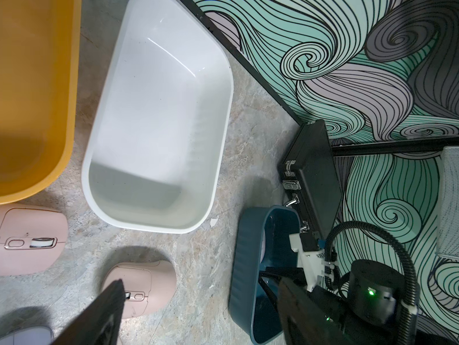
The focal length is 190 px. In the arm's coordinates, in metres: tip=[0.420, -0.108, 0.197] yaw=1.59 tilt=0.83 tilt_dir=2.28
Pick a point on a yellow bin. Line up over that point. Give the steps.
Yellow bin: pixel (4, 46)
Spot straight below the gripper: (104, 222)
Error right in the picture ≈ -0.087 m
Error up in the picture ≈ 0.165 m
Picture right, in the arm's axes = (cos(yaw), sin(yaw)) = (cos(1.59), sin(1.59)) = (-0.019, 1.000)
Picture up, in the arm's axes = (-sin(yaw), cos(yaw)) = (-1.000, -0.019)
Move = error right × picture right + error up × picture up = -0.087 × (-0.019, 1.000) + 0.165 × (-1.000, -0.019) = (-0.163, -0.090) m
New position = tip + move = (0.420, -0.108) + (-0.163, -0.090) = (0.257, -0.198) m
Length of the move = √((-0.163)² + (-0.090)²) = 0.186 m
Already lined up (within 0.02 m)? 0.186 ≥ 0.02, so no
